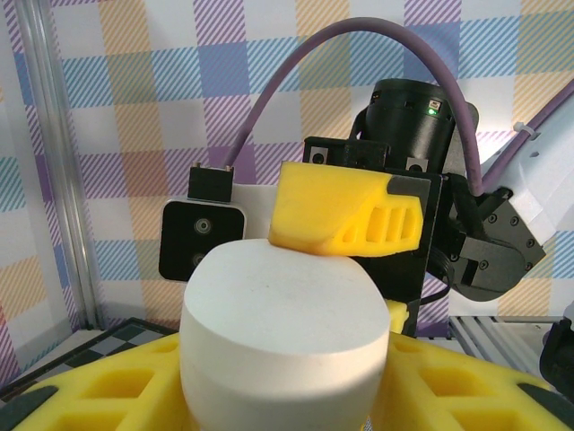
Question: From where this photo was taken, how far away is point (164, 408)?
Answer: It's roughly 2.4 inches from the lens.

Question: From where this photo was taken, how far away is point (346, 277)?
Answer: It's roughly 3.1 inches from the lens.

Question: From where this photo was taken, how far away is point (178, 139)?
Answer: It's roughly 26.1 inches from the lens.

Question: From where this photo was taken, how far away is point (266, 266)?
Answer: It's roughly 3.1 inches from the lens.

